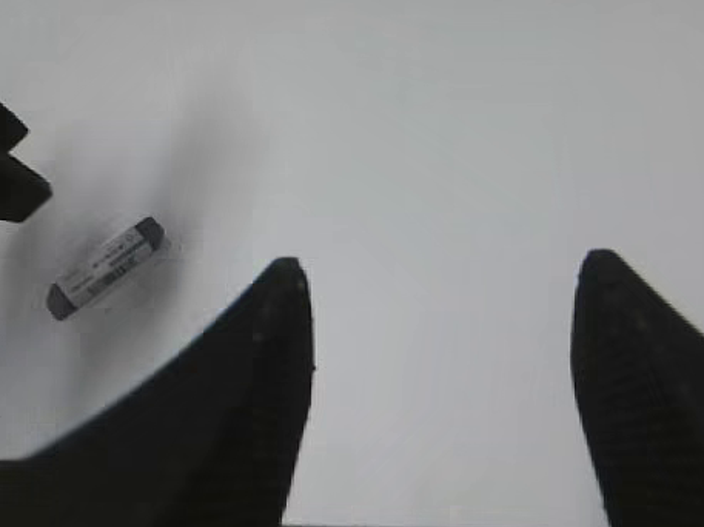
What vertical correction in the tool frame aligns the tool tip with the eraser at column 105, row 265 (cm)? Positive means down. 13.1
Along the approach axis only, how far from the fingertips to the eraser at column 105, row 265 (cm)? 22.4
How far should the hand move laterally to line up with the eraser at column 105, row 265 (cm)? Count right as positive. -16.4
